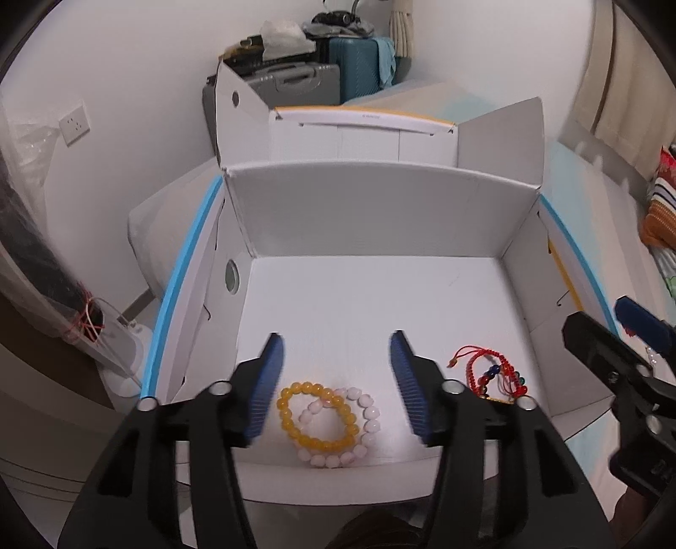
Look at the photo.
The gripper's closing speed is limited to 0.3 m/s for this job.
The open white cardboard box @ (380, 220) closer than the spot at pixel (378, 453)? Answer: no
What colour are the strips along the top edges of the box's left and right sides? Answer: blue
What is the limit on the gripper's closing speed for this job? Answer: 0.3 m/s
Is the spot at pixel (295, 306) in excess of 120 mm from the lens? Answer: yes
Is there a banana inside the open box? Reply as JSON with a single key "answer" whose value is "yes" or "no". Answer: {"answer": "no"}
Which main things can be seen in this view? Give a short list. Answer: open box, beaded bracelets, suitcases, wall socket, curtains, gripper
